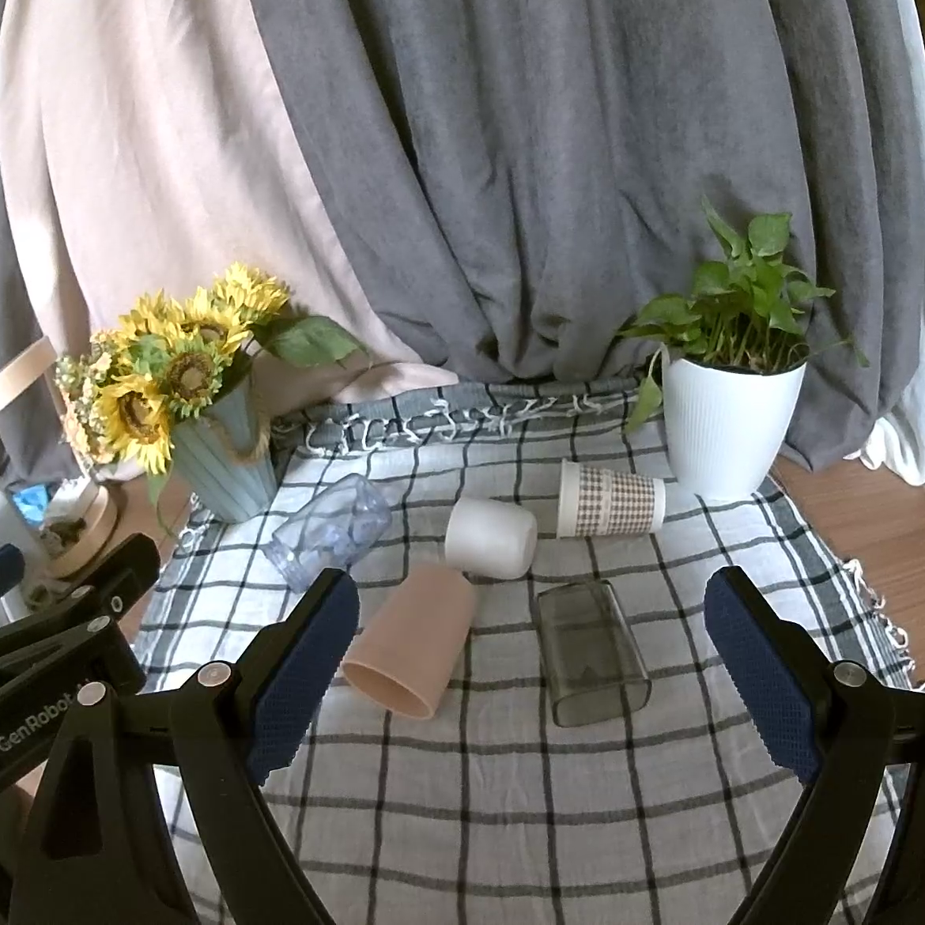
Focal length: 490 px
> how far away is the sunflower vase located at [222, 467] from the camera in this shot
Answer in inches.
Its depth is about 17.9 inches.
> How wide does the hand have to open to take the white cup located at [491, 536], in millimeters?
The white cup located at [491, 536]: about 75 millimeters.
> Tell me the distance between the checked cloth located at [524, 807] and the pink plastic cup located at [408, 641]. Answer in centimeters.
approx 14.1 centimeters
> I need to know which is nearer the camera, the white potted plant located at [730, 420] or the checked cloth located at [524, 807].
It looks like the checked cloth is nearer.
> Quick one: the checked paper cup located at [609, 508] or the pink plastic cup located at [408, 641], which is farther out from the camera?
the checked paper cup
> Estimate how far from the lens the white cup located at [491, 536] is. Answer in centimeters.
About 39.0 centimeters.
